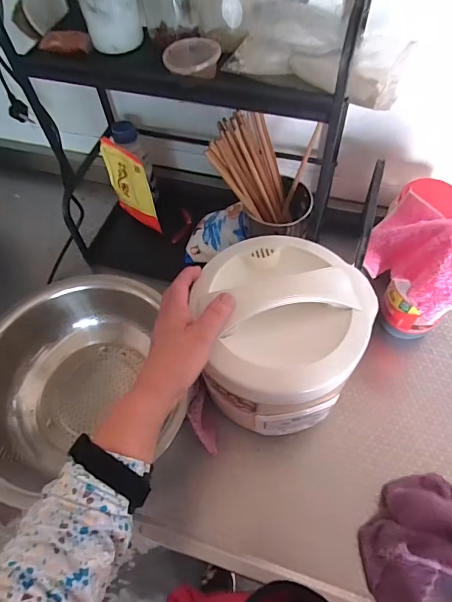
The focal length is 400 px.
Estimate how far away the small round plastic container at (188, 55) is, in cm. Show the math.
Edge pixels: (162, 57), (220, 57)
Physical span ≈ 6.5 cm
Span in pixels = 220 - 162 = 58 px
Distance from the camera = focal length · physical span / span in pixels = 400 · 6.5 / 58 = 44.8 cm
